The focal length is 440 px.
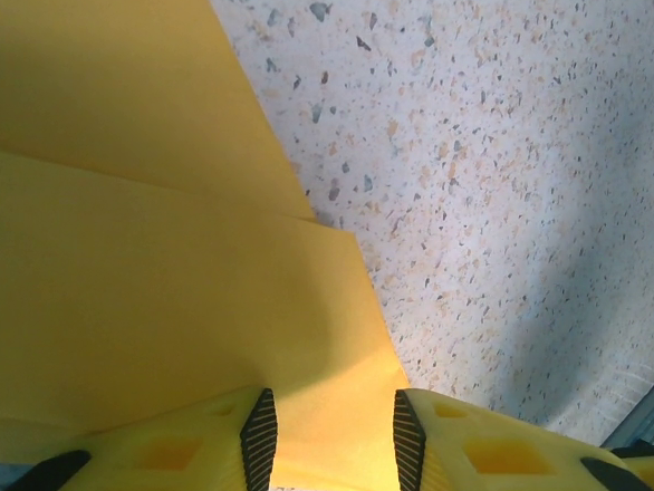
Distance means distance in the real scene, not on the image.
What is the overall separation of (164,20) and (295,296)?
54 mm

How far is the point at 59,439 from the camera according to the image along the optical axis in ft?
0.224

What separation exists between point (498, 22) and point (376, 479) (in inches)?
5.13

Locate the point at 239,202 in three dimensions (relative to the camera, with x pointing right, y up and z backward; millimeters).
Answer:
(-16, 8, -79)

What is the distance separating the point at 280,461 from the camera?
0.099 meters

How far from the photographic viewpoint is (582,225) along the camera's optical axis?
7.11 inches

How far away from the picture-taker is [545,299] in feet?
0.572

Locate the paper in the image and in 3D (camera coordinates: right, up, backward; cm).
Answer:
[136,260], at (-3.1, -0.2, -6.9)

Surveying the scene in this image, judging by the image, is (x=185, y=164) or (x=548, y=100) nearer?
(x=185, y=164)

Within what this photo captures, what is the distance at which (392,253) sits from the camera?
109 mm

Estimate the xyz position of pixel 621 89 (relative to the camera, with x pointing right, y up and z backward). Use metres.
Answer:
(0.118, 0.063, -0.173)

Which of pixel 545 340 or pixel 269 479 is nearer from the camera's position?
pixel 269 479

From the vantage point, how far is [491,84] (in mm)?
118

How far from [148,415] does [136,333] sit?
16 mm

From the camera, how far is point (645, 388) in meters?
0.335

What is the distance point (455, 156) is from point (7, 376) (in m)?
0.106

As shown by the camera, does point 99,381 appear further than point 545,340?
No

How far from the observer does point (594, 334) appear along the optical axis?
22.4 centimetres
